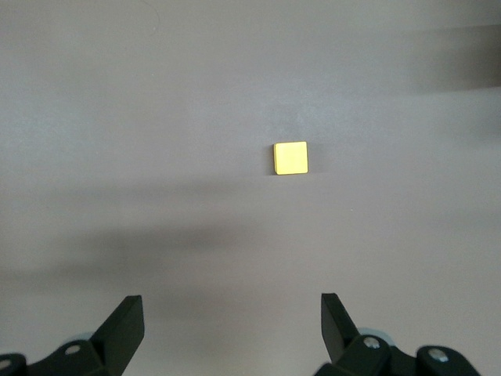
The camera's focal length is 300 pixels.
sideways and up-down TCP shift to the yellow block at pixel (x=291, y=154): right by 76 millimetres, up by 77 millimetres
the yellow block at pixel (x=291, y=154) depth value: 481 millimetres
